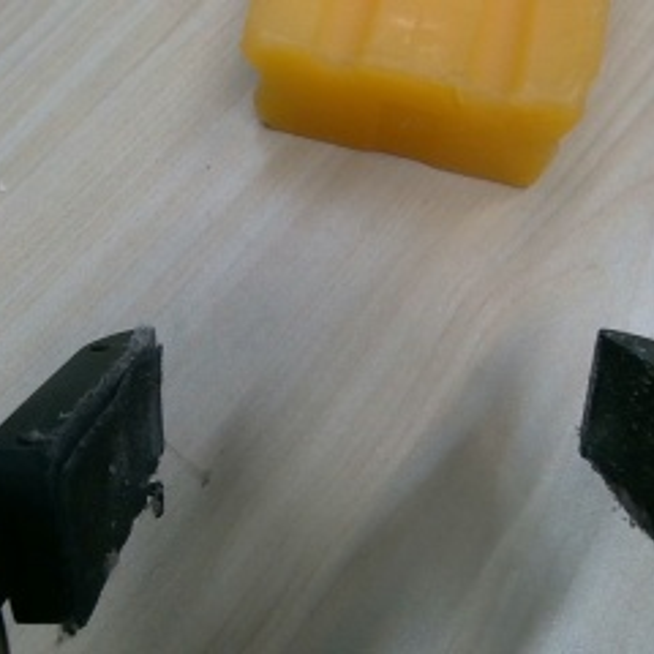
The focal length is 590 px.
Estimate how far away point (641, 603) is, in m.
0.117
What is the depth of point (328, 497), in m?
0.123
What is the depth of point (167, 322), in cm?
13.3
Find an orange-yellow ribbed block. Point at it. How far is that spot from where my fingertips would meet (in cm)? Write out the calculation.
Where the fingertips would meet: at (372, 366), depth ≈ 11.4 cm
Orange-yellow ribbed block: at (442, 83), depth ≈ 11.5 cm
Forward = object depth - fingertip depth = 11.5 - 11.4 = 0.1 cm
Right of the fingertips ≈ 1.4 cm
Down from the fingertips ≈ -5.5 cm
Total distance = sqrt(forward^2 + right^2 + down^2) = sqrt(0.1^2 + 1.4^2 + (-5.5)^2) = 5.7 cm
